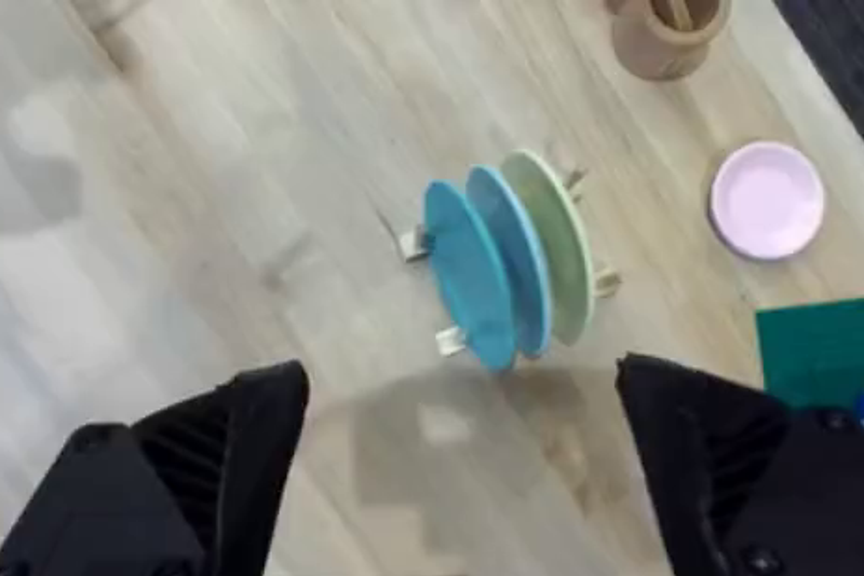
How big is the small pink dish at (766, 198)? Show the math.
Real span ≈ 8.1 cm
Edges: (767, 140), (767, 260)
Span in the image = 260 − 140 = 120 px
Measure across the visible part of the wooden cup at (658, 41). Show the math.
Real span ≈ 6.7 cm
Edges: (611, 41), (712, 41)
Span in the image = 712 − 611 = 101 px
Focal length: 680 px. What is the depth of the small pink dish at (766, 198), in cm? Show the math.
Distance = focal length × real span ÷ span in the image = 680 × 8.1 ÷ 120 = 45.9 cm
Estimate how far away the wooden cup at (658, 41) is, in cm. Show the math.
Distance = focal length × real span ÷ span in the image = 680 × 6.7 ÷ 101 = 45.1 cm
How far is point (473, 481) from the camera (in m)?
0.457
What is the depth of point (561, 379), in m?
0.463
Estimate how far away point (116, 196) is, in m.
0.444
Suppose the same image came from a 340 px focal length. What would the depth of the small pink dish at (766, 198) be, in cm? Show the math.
Distance = focal length × real span ÷ span in the image = 340 × 8.1 ÷ 120 = 22.9 cm
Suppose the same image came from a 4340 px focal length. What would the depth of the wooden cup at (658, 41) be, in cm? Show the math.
Distance = focal length × real span ÷ span in the image = 4340 × 6.7 ÷ 101 = 287.9 cm
